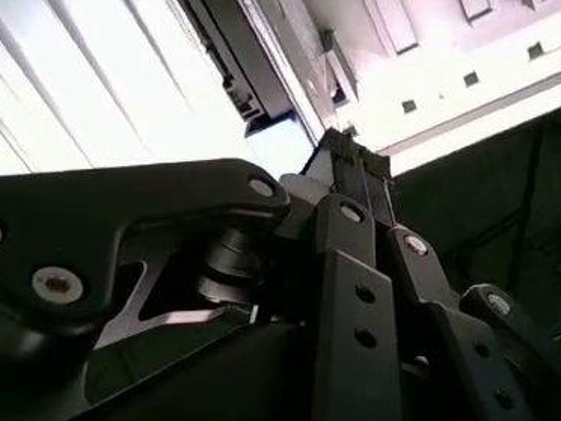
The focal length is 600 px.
### Compute the depth of point (379, 49) in camera coordinates.
Close to 34.0 cm.

### What's the camera depth reading for point (150, 101)?
I'd estimate 37.4 cm.

### depth of point (112, 261)
8.1 cm from the camera.

### Point (498, 295) — depth?
12.2 cm, roughly.

### Which one is deeper in the image, point (5, 162) or point (435, 310)?
Looks like point (5, 162).

### Estimate the camera's range to point (499, 267).
It's about 137.6 cm away.

